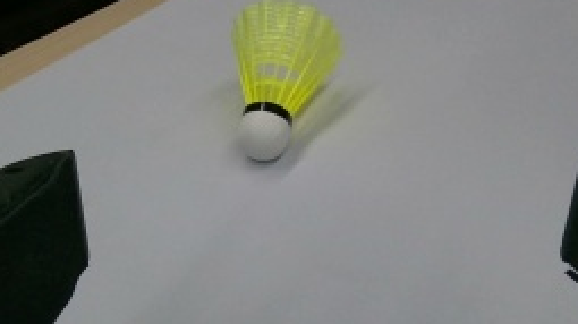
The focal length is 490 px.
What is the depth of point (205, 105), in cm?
30.1
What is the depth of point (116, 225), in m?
0.23
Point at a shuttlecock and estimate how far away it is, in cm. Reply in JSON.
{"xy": [282, 73], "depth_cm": 25.7}
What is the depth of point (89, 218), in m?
0.23
